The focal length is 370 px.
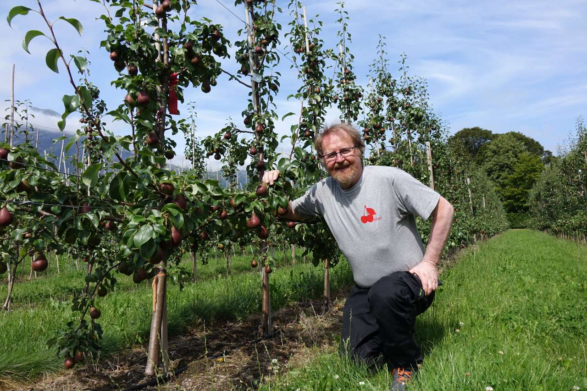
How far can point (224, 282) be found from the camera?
5664 mm

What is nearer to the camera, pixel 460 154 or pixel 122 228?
pixel 122 228

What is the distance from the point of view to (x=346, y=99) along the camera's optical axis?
17.7 ft

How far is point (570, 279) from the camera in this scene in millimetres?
5613

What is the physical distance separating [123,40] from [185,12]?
0.49 metres

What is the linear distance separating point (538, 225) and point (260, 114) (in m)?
31.4

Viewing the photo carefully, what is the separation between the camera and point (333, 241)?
3.66 m

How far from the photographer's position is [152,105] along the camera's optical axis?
233 cm

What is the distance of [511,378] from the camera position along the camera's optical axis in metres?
1.87

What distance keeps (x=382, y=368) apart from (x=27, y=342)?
2.88m

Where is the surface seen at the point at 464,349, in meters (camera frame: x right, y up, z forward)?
(1.11, -0.99, 2.40)

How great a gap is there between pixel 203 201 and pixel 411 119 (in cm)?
648

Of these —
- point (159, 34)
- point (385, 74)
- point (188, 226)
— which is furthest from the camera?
point (385, 74)

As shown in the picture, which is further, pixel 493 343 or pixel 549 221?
pixel 549 221

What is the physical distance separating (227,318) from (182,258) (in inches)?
326

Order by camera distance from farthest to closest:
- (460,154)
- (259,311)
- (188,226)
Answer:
(460,154) > (259,311) > (188,226)

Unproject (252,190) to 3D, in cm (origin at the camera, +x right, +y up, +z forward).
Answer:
(-27, 3, 245)

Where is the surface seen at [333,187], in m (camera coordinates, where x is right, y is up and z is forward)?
(0.29, 0.06, 2.67)

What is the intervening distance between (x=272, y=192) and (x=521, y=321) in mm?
2608

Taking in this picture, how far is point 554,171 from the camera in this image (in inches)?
909

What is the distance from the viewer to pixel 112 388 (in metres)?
2.45

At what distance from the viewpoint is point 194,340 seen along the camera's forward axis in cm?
336

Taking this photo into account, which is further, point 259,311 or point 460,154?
point 460,154
